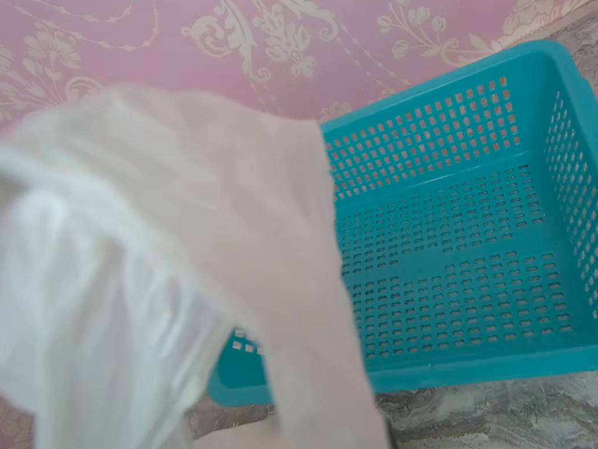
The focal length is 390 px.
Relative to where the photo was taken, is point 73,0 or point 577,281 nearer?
point 577,281

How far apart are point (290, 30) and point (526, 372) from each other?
427mm

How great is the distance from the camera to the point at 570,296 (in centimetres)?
30.4

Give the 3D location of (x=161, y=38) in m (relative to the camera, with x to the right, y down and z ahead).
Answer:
(-0.155, -0.203, 0.488)

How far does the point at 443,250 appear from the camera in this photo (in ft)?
1.31

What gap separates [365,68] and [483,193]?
0.23 metres

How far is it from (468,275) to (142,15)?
0.44 m

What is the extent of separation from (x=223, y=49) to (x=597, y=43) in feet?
1.47

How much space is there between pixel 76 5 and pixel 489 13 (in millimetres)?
478

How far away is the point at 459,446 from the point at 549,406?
0.08 m

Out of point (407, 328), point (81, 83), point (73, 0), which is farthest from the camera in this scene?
point (81, 83)

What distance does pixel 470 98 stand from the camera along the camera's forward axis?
14.38 inches

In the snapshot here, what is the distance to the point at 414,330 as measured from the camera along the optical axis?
0.38m

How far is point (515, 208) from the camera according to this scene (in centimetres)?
37.3

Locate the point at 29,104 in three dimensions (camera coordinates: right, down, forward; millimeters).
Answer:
(-329, -140, 553)

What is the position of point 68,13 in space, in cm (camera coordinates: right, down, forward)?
(-24.2, -21.2, 46.7)

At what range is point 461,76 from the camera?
355 mm

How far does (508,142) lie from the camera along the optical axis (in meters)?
0.39

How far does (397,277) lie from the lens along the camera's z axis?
1.377ft

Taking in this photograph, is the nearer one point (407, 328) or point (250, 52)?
point (407, 328)

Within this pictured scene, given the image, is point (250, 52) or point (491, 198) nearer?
point (491, 198)

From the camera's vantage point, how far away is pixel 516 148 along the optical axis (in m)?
0.39

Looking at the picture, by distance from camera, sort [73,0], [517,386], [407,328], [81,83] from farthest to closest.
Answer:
[81,83]
[73,0]
[407,328]
[517,386]
